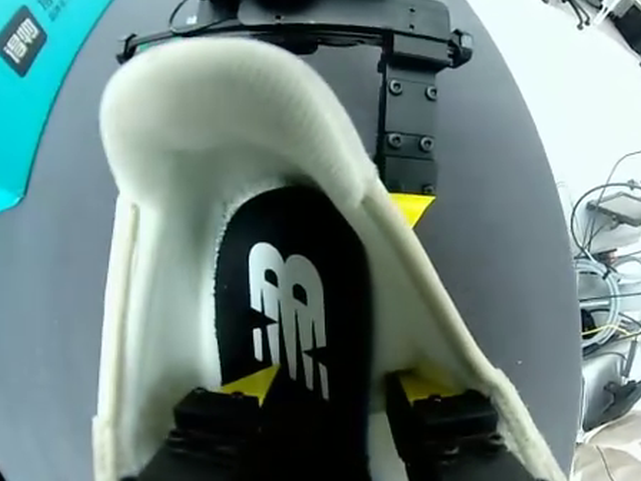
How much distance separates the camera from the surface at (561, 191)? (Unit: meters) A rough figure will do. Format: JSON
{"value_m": 0.65}
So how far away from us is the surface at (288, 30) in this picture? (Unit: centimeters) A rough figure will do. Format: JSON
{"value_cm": 9}
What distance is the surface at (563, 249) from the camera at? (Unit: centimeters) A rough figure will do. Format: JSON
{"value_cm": 15}
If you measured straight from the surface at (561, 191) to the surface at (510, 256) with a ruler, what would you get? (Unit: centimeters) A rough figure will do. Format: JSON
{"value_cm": 78}
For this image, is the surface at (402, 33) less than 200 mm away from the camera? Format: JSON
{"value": true}
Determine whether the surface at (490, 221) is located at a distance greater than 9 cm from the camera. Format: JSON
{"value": true}
